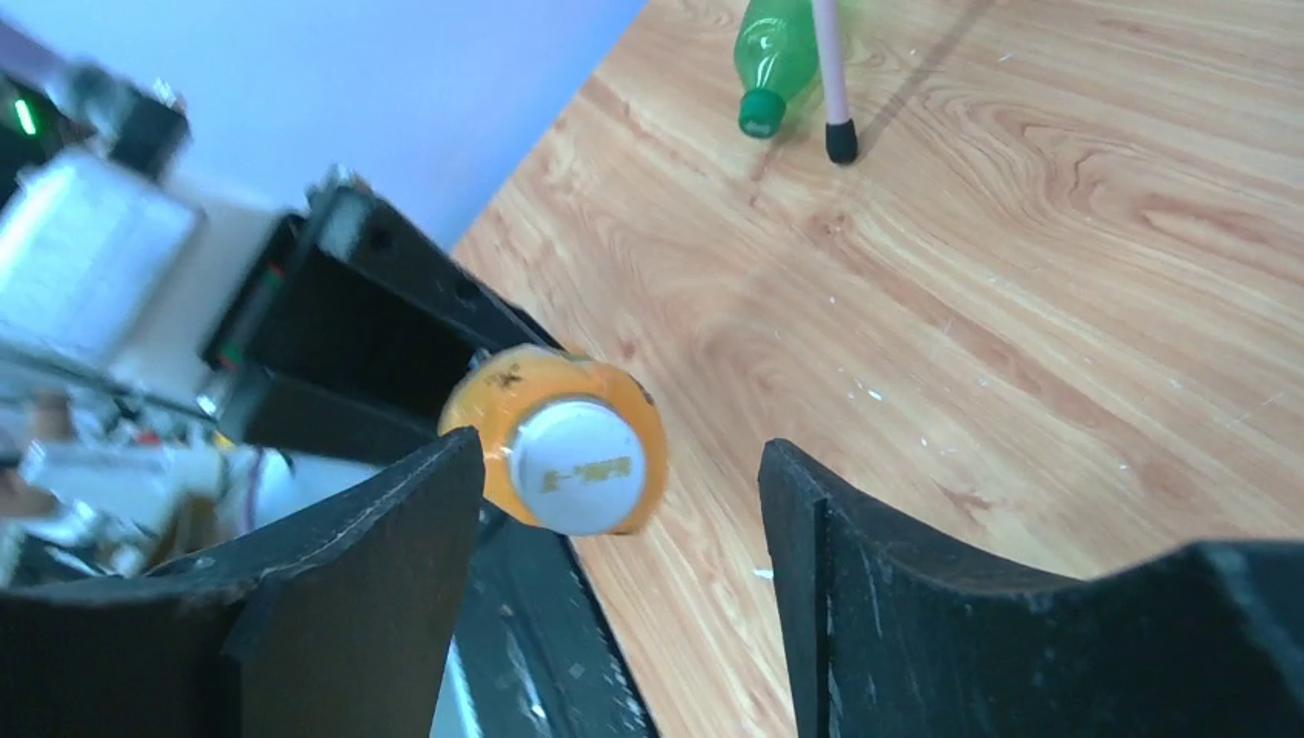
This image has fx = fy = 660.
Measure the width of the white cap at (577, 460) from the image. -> about 1.2in
